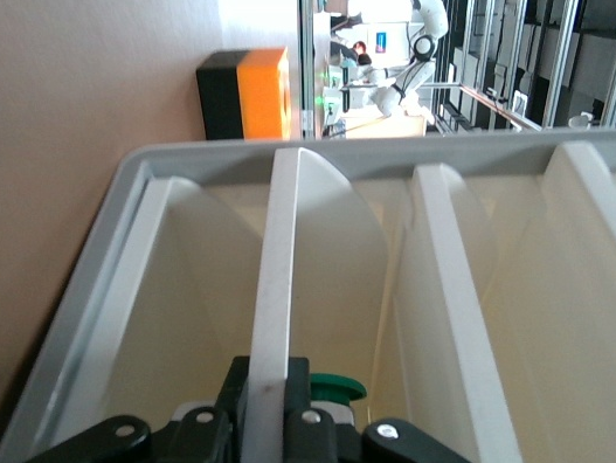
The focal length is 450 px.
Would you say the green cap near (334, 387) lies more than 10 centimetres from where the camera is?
yes

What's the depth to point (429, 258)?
about 19.7 centimetres

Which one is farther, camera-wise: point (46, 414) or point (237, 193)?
point (237, 193)

